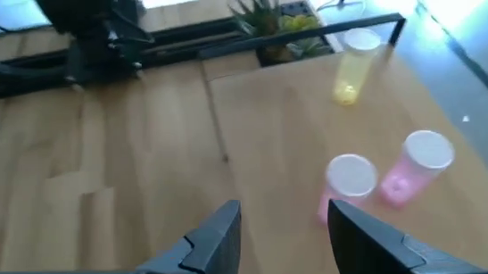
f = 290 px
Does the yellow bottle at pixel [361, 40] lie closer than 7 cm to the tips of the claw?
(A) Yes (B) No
B

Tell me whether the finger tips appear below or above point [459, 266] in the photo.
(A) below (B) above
B

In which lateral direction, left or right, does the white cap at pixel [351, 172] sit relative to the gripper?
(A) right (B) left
A

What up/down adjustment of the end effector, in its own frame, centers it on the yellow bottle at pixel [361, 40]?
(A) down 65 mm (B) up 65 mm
B

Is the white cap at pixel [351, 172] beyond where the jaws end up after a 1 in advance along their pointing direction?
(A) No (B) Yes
B

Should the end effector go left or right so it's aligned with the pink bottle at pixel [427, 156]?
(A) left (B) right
B

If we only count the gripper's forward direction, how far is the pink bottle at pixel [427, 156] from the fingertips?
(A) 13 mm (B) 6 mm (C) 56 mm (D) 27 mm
C

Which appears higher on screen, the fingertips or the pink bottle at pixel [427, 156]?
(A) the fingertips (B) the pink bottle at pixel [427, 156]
B

